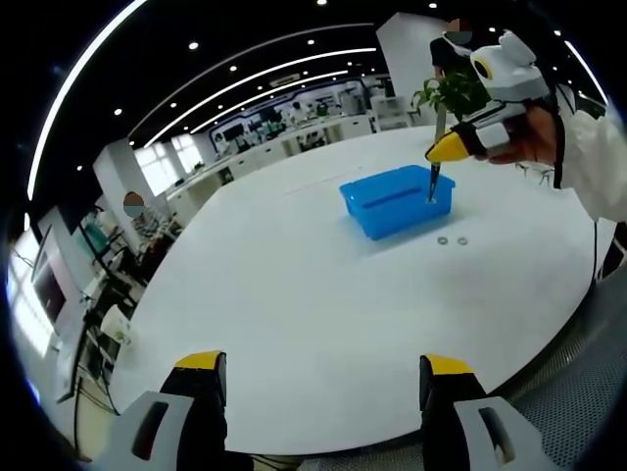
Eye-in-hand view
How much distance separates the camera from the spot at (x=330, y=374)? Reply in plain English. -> Looking through the camera, the spot at (x=330, y=374) is about 6.7 inches away.
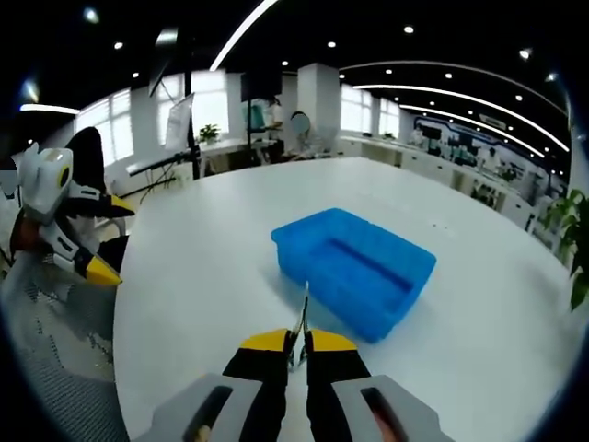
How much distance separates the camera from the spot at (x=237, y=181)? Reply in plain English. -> Looking through the camera, the spot at (x=237, y=181) is about 23.6 inches away.
